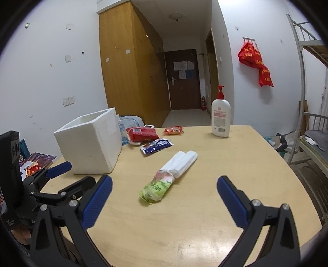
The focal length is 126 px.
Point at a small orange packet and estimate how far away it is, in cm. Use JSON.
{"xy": [173, 129], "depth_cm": 53.7}
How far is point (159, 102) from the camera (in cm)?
267.8
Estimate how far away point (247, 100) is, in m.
1.32
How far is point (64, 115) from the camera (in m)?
1.02
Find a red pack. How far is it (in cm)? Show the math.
Position in the image: (142, 133)
Endpoints: (128, 134), (157, 134)
Size in pixels = 157 - 128 = 29 px
Physical size: about 11.2 cm
Distance = focal length * physical size / size in pixels = 126 * 11.2 / 29 = 48.7 cm
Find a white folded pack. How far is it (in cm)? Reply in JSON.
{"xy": [181, 163], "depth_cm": 30.0}
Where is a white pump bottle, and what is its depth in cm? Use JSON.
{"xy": [220, 118], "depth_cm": 43.0}
